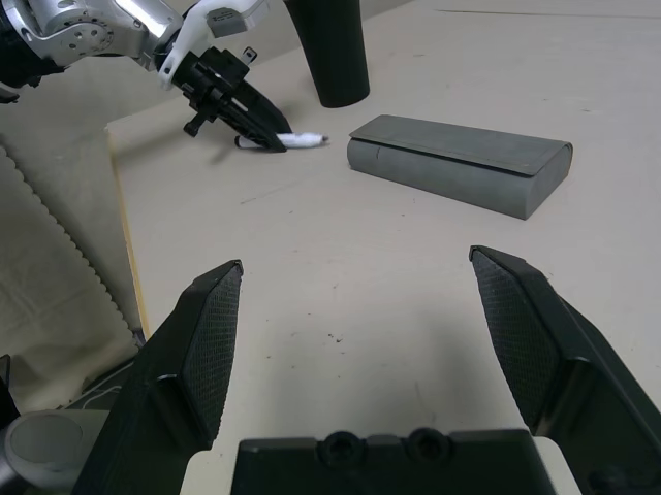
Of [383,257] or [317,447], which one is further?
[383,257]

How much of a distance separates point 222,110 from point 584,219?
11.80 inches

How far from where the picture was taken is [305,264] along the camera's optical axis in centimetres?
25.1

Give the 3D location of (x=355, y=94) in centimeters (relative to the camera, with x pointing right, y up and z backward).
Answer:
(3.0, 15.7, -41.7)

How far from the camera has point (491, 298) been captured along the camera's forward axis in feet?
0.375

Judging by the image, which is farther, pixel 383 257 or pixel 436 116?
pixel 436 116

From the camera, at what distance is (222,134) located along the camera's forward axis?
44.8 cm

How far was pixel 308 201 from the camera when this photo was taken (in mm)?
303

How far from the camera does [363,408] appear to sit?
6.81 inches

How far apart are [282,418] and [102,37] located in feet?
1.143

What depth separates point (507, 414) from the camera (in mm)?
156

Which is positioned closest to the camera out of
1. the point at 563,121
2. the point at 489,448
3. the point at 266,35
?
the point at 489,448

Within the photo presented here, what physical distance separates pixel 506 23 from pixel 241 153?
0.379 metres

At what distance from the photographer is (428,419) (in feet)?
0.532

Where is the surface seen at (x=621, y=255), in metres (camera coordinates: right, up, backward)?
(0.144, -0.004, -0.197)

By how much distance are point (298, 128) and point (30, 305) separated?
32.58 inches

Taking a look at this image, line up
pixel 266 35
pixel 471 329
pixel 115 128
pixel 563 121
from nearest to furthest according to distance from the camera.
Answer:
pixel 471 329 < pixel 563 121 < pixel 115 128 < pixel 266 35

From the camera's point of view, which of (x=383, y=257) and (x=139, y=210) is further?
(x=139, y=210)

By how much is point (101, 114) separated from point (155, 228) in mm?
664

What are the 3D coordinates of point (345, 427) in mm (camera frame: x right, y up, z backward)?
(8, -76, -170)

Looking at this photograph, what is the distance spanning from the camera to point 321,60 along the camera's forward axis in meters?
0.392

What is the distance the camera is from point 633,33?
0.393 metres

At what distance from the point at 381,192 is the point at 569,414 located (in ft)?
0.718
